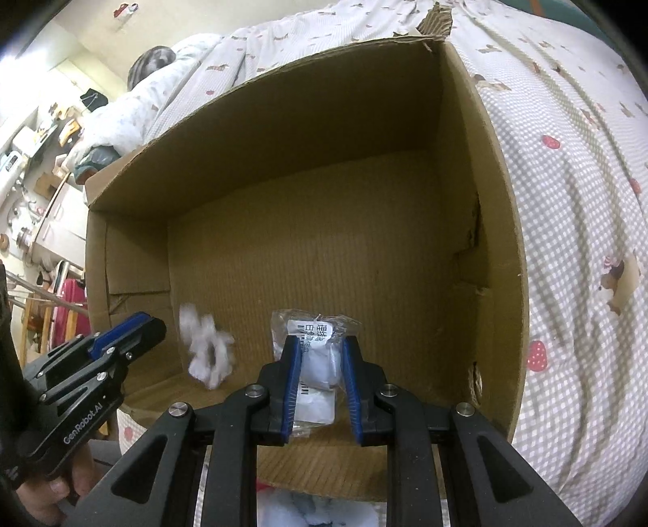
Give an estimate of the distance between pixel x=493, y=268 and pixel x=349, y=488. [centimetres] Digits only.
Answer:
10.8
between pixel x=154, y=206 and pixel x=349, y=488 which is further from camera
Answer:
pixel x=154, y=206
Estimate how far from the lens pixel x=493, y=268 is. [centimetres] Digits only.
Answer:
7.6
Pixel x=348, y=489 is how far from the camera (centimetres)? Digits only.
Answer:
8.0
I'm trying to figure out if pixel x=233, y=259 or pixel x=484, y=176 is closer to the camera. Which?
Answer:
pixel x=484, y=176
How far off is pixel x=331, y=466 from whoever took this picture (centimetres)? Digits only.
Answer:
9.6
